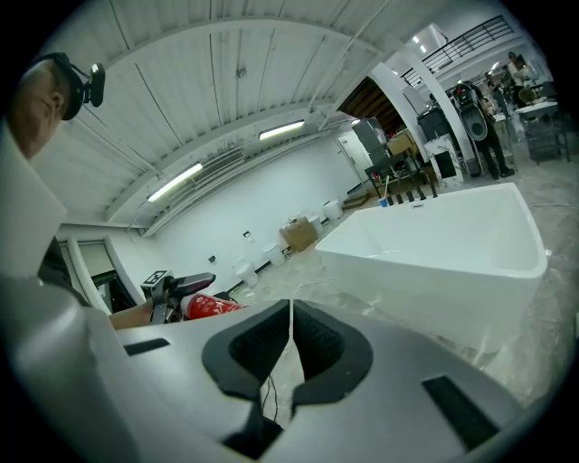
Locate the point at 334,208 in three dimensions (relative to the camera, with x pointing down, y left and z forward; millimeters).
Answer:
(-678, -1179, 3711)

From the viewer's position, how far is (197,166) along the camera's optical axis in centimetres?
198.8

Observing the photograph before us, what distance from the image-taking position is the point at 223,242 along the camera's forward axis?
11.021 ft

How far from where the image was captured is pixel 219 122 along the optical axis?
1.738 meters

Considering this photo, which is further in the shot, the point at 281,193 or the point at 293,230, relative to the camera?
the point at 281,193

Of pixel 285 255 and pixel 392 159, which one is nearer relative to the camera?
pixel 392 159

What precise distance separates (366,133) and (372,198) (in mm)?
1721

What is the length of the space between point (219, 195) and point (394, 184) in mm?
4422

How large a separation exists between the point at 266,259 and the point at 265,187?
200.2 cm

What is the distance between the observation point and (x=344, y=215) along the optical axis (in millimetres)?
3650

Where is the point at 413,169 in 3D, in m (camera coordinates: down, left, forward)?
(-1.270, -2.445, 2.063)

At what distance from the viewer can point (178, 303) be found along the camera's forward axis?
8.31 inches

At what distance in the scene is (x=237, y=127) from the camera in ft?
6.270

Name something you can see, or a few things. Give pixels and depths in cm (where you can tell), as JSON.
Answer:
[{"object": "bottle", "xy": [213, 306], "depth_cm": 19.7}, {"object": "bathtub", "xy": [452, 253]}]

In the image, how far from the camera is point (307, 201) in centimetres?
407.0

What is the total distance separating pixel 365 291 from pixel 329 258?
39.2cm

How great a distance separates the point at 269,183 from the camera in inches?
146.92
